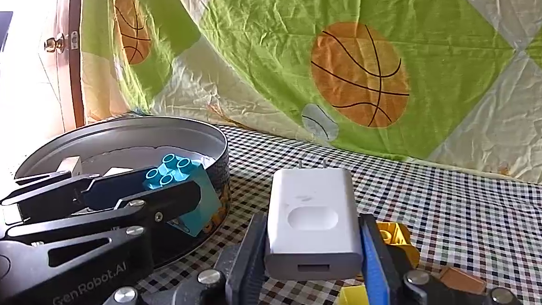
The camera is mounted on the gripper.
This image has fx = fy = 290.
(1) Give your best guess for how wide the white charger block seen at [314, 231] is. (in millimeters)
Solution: I'd say 35 mm.
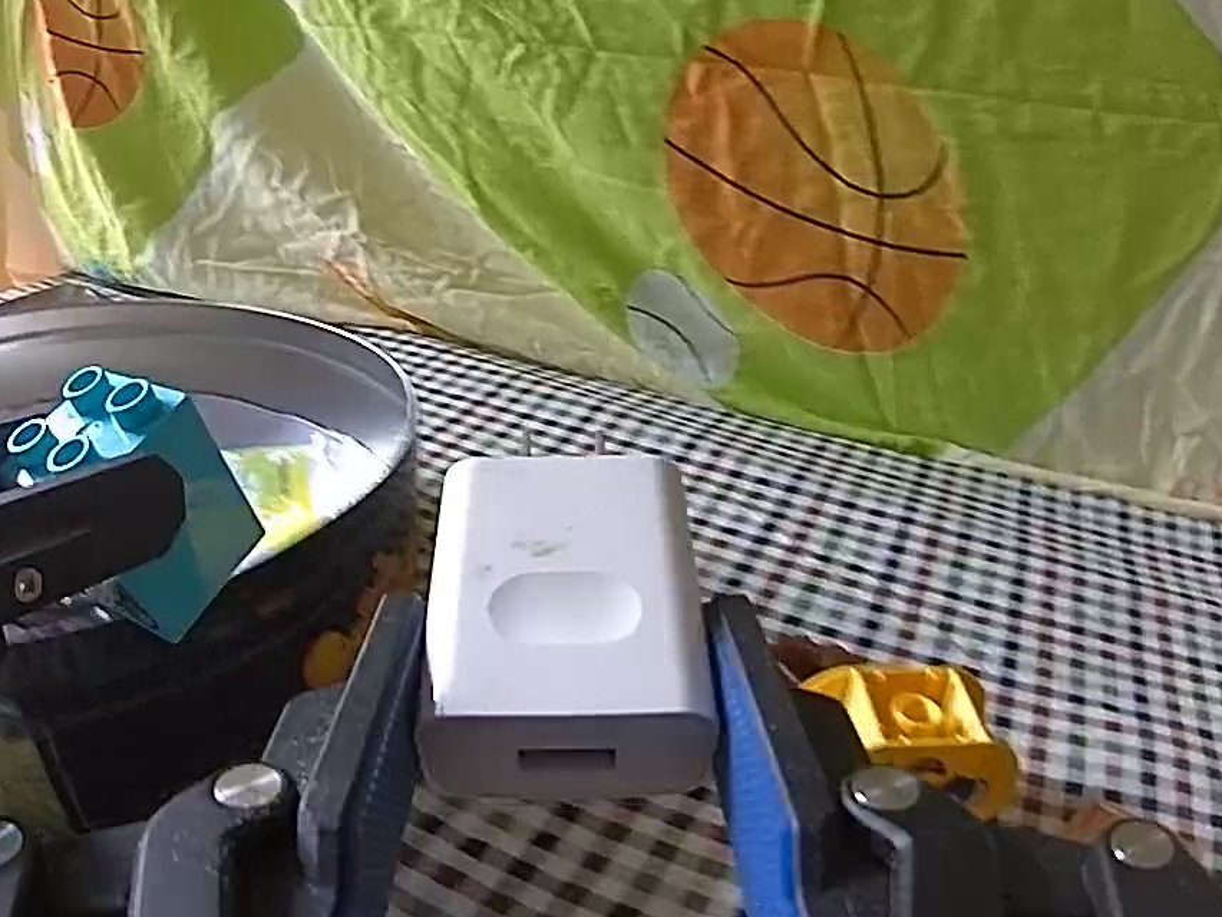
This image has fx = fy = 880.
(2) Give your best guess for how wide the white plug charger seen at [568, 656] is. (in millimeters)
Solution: I'd say 35 mm.
